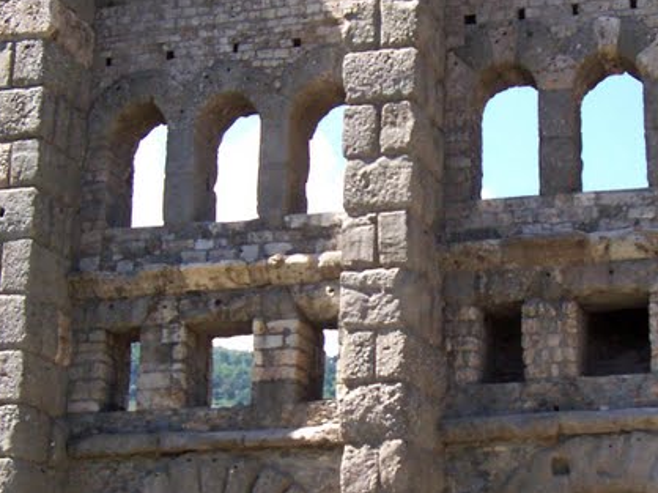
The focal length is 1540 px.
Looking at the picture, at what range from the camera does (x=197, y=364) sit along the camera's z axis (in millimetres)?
18452

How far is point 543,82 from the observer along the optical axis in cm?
1764

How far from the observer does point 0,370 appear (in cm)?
1759

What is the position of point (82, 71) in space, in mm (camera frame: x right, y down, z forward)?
(-3000, -2133, 19383)

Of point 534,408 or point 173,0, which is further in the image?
point 173,0

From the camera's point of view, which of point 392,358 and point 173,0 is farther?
point 173,0

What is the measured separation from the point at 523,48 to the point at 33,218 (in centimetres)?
597

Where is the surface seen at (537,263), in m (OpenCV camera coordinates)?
(2.31, 0.19, 16.91)

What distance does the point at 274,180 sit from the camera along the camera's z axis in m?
18.2

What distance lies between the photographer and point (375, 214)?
652 inches

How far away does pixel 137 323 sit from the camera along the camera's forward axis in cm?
1826

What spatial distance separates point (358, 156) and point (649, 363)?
13.9ft

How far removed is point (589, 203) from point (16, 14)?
7.26 m

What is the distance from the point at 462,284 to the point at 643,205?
2.19m

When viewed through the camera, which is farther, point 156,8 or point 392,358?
point 156,8

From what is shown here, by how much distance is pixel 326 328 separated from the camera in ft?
58.7

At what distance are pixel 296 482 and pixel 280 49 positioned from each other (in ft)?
17.4

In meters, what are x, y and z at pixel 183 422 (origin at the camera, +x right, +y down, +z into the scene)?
(-1.65, 2.01, 17.65)

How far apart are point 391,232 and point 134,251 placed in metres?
3.71

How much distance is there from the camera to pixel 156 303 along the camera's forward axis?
18.3 metres

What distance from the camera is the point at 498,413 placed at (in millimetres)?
16519
